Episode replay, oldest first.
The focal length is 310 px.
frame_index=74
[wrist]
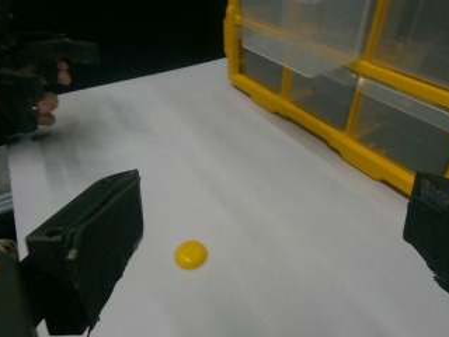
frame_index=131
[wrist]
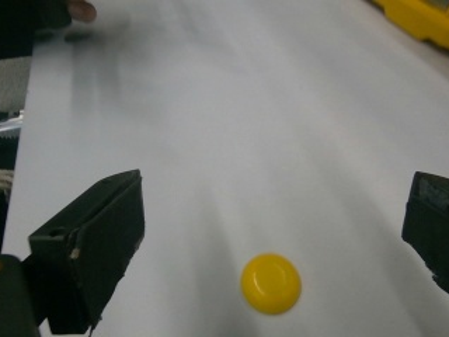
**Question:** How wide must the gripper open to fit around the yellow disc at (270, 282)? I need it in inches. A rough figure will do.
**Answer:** 1 inch

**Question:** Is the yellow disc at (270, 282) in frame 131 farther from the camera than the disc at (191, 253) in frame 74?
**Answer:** Nope

